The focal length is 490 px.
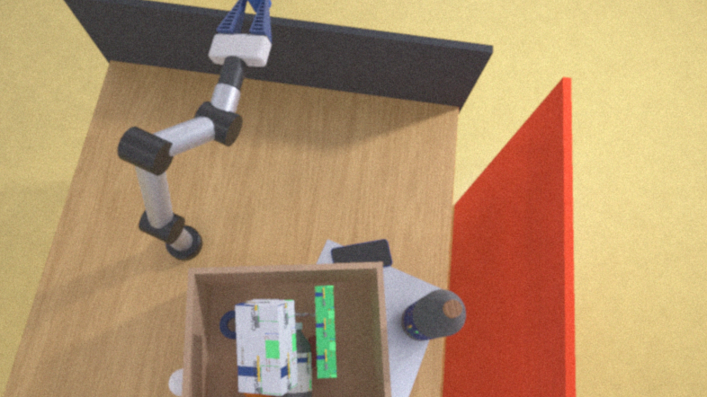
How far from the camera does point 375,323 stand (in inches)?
41.92

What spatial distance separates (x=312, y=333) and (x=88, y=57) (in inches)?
74.43

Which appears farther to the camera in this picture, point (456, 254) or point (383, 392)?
point (456, 254)

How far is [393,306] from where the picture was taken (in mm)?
1159

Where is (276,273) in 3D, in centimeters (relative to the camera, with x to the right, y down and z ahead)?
(-16.2, 15.8, 102.2)

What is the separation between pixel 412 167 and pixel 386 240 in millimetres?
211

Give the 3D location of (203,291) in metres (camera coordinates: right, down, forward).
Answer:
(-0.329, 0.205, 1.062)

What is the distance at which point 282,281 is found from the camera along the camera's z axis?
1127 millimetres

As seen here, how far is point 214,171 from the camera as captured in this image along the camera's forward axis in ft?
4.070

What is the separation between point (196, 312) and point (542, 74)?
6.649ft

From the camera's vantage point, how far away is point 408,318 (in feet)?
3.433

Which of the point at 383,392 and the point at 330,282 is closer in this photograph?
the point at 383,392

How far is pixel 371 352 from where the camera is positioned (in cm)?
112.0

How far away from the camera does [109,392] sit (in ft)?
3.480

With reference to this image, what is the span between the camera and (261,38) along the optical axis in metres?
0.917

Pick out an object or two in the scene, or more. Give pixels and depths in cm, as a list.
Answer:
- phone (363, 252): 118.8 cm
- box (325, 331): 96.5 cm

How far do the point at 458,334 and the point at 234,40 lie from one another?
1.322 m
